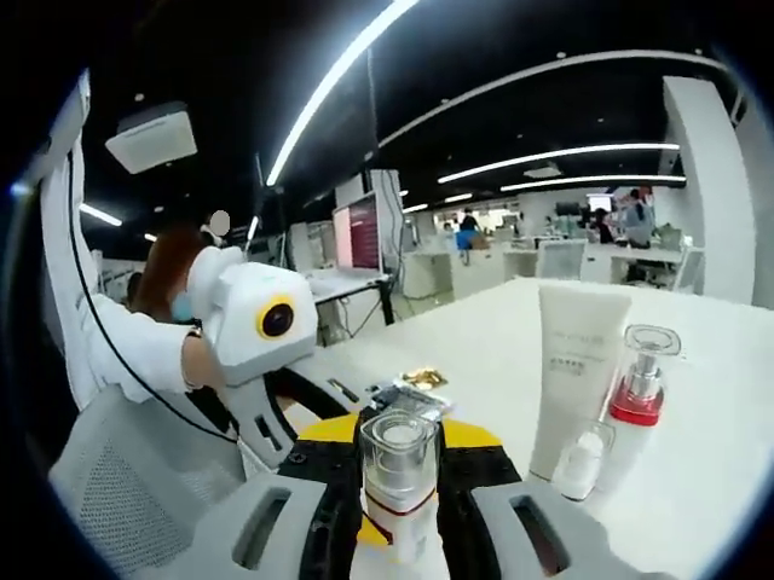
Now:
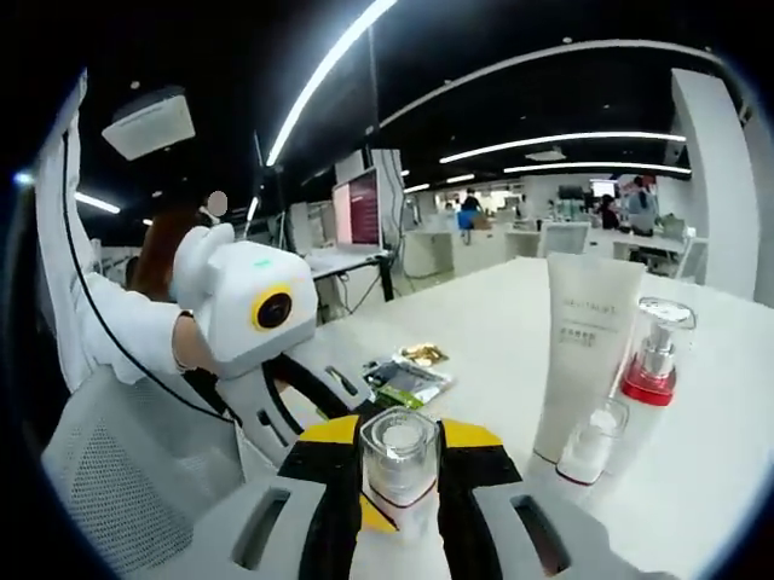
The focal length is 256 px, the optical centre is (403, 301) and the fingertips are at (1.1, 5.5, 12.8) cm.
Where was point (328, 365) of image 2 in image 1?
[329, 377]
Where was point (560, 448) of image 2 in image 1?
[552, 468]
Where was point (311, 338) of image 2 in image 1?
[312, 356]
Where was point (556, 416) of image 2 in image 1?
[548, 439]
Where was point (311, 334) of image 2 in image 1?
[312, 351]
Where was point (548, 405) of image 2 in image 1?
[541, 427]
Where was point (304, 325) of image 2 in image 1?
[305, 340]
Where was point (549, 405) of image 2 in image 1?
[542, 427]
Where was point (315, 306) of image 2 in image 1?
[315, 324]
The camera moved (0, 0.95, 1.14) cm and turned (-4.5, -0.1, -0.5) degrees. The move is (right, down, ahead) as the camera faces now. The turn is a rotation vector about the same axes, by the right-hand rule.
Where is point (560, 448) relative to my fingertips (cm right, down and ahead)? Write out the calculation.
In image 1: (552, 468)
Lens distortion: too large to triangulate
Depth by eye ≈ 13.8 cm
Right of the camera ≈ 11.5 cm
Down from the camera ≈ 10.8 cm
From the fingertips = (right, down, depth) - fingertips = (11.5, 10.8, 13.8) - (1.1, 5.5, 12.8) = (10.4, 5.3, 1.0) cm
Between the fingers? no
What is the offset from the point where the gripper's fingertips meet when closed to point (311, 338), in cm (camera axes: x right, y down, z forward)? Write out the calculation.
In image 1: (312, 356)
Lens distortion: small
With the camera's turn undone = (312, 356) rotated by (4.5, 0.1, 0.5) degrees = (313, 334)
Parallax in y = 334 - 338 = -4 px, too small to triangulate
Depth by eye ≈ 17.1 cm
Right of the camera ≈ -6.5 cm
Down from the camera ≈ 2.6 cm
From the fingertips = (right, down, depth) - fingertips = (-6.5, 2.6, 17.1) - (1.1, 5.5, 12.8) = (-7.6, -2.9, 4.3) cm
Between the fingers? no
